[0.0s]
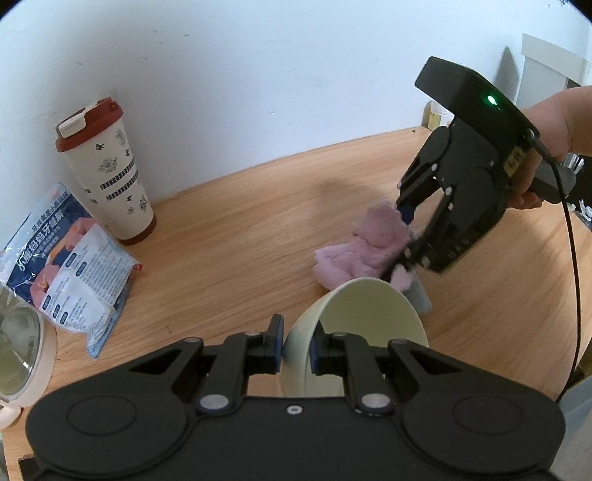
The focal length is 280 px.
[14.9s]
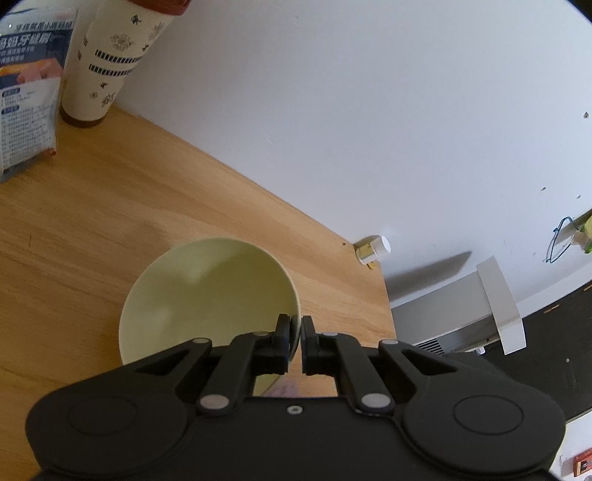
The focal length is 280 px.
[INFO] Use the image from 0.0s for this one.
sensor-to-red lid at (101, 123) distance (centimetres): 21.0
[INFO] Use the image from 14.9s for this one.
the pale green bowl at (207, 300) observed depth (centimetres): 17.0
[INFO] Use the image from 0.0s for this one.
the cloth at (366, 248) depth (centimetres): 26.5
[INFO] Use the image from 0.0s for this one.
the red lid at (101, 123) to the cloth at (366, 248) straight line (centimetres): 30.1
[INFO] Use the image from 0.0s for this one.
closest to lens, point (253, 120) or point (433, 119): point (253, 120)
